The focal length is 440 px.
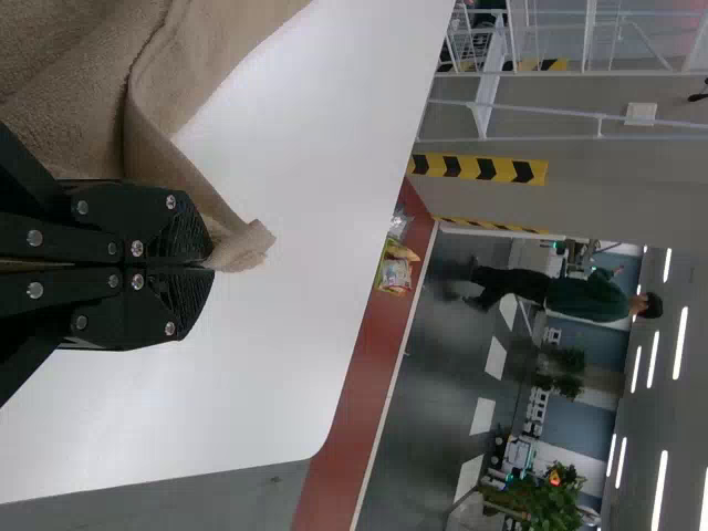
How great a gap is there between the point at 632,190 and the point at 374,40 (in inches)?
79.31

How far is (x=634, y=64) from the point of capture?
2182 mm

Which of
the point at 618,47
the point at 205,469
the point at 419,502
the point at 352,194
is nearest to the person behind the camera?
the point at 205,469

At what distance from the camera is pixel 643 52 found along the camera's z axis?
214.9cm

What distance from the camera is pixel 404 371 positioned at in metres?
3.251

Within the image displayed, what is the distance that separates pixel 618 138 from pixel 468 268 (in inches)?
100.61

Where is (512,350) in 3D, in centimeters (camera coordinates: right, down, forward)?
(304.4, 173.4, 861.7)

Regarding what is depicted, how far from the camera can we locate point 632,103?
6.850 ft

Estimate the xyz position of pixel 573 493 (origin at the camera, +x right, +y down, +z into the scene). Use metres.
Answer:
(4.249, 4.593, 8.548)

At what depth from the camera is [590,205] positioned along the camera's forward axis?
2298mm

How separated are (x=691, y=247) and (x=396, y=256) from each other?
1.700 meters

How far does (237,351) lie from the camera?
383 millimetres

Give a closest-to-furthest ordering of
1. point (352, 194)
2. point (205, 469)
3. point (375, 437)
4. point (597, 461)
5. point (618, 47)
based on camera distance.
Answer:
point (205, 469) → point (352, 194) → point (618, 47) → point (375, 437) → point (597, 461)

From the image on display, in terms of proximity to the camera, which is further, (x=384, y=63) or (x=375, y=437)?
(x=375, y=437)

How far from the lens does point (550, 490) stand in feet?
26.442

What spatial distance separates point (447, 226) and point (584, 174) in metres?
1.259

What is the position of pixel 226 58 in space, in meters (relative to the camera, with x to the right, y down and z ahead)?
(-0.093, -0.144, 0.303)

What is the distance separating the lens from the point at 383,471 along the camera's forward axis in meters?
3.203

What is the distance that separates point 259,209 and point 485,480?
910.5 centimetres

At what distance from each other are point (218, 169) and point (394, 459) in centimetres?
347.7

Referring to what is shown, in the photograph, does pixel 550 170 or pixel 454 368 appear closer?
pixel 550 170

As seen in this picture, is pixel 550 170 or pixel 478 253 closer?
pixel 550 170

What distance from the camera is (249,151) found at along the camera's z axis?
0.360 meters
